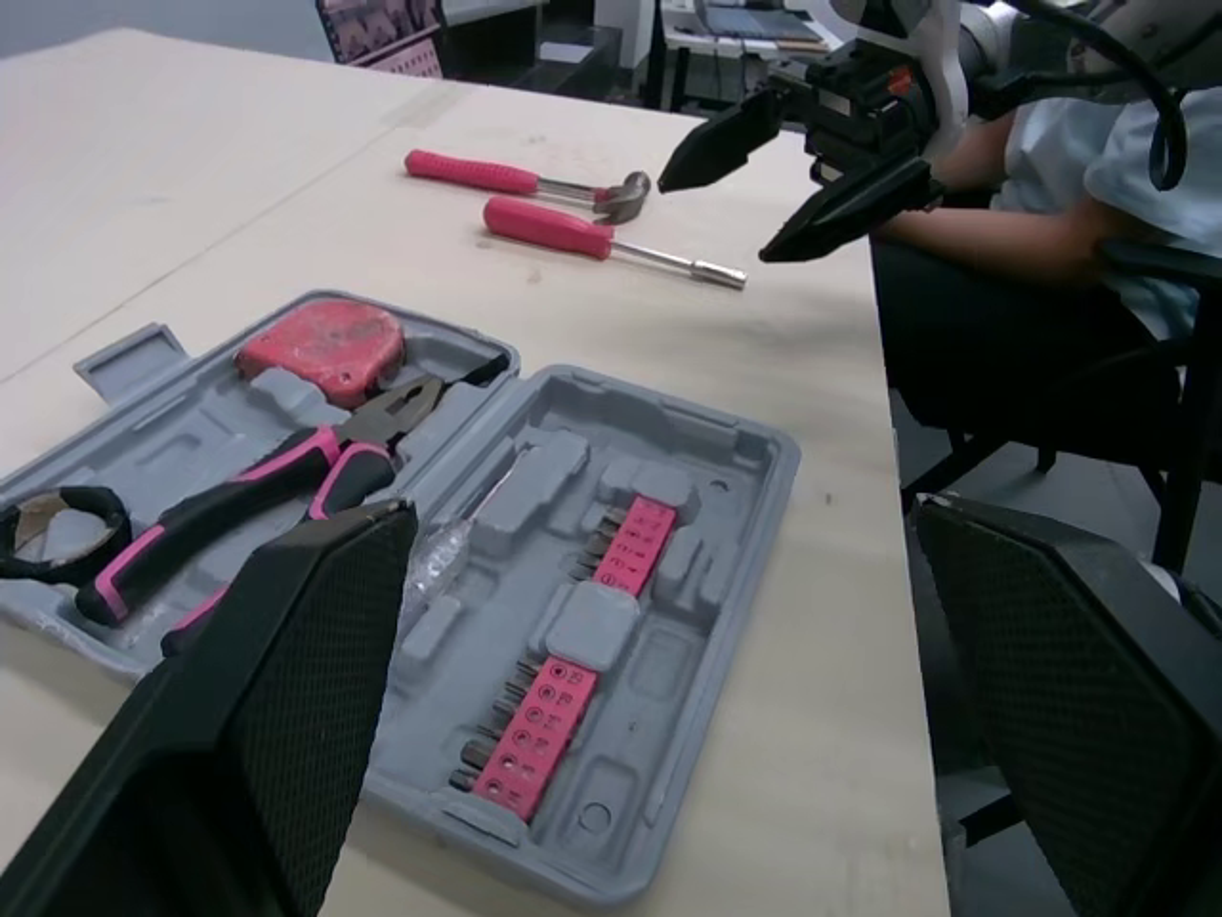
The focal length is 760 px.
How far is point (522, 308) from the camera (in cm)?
41.2
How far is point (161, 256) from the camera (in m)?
0.42
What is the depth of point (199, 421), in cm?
29.4
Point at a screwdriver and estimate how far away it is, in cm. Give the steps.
Location: (510, 218)
Edge pixels: (483, 211), (745, 276)
Size in pixels = √((745 − 483)² + (276 − 211)²) = 270 px
Actual size ≈ 16.8 cm
Depth = focal length × actual size / size in pixels = 760 × 16.8 / 270 = 47.3 cm
